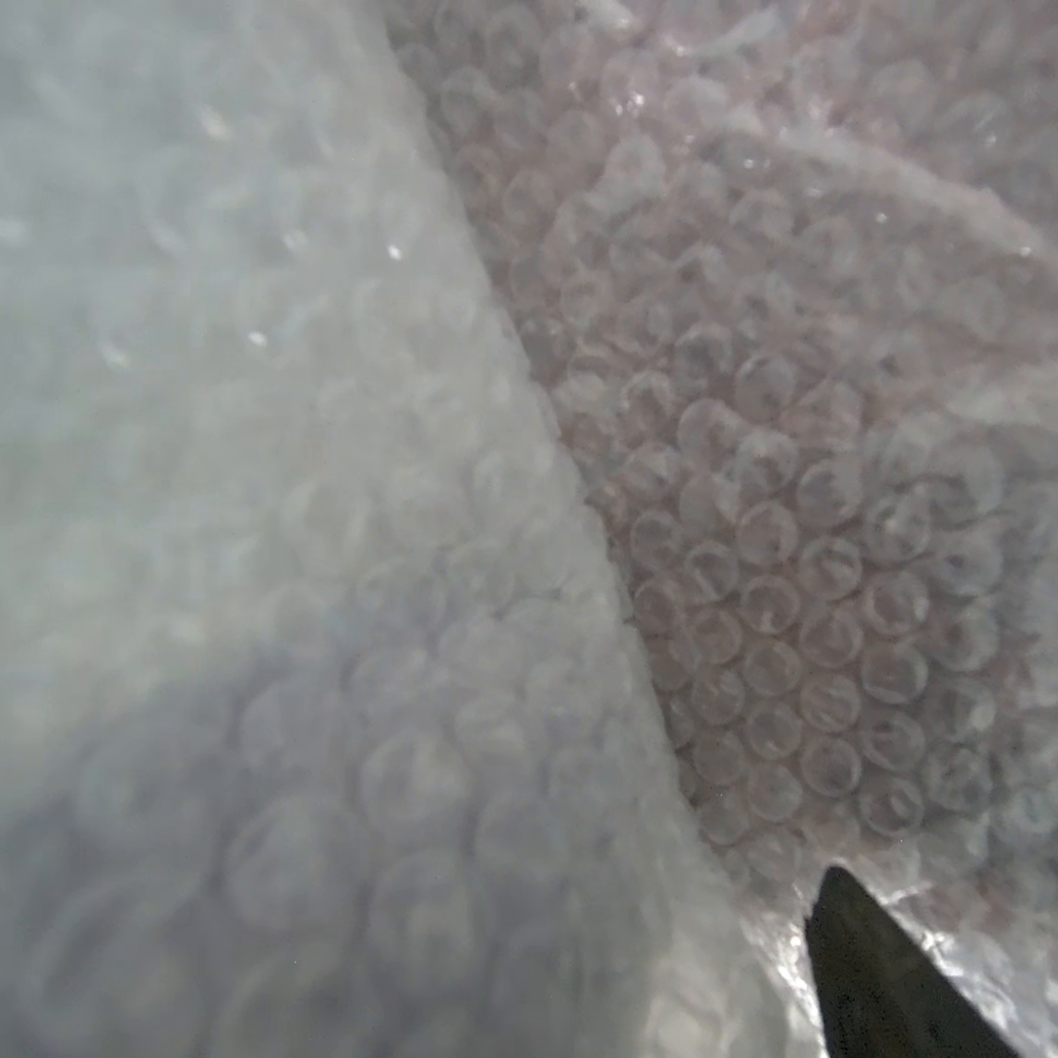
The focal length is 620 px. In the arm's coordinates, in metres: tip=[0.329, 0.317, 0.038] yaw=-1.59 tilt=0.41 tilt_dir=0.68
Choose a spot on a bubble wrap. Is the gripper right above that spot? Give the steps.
Bubble wrap: pixel (761, 340)
Where the gripper would land: (627, 810)
Offset right in the image ≈ 0.021 m
Offset up in the image ≈ 0.079 m
Image right, in the arm's axes = (cos(yaw), sin(yaw)) = (cos(-1.59), sin(-1.59)) = (-0.019, -1.000)
Image up, in the arm's axes = (-sin(yaw), cos(yaw)) = (1.000, -0.019)
Move = offset right × image right + offset up × image up = 0.021 × (-0.019, -1.000) + 0.079 × (1.000, -0.019) = (0.079, -0.023) m
Target = tip + move = (0.329, 0.317) + (0.079, -0.023) = (0.408, 0.294) m
Length of the move = √(0.079² + (-0.023)²) = 0.082 m
Lined up (within 0.02 m)? 0.082 ≥ 0.02, so no
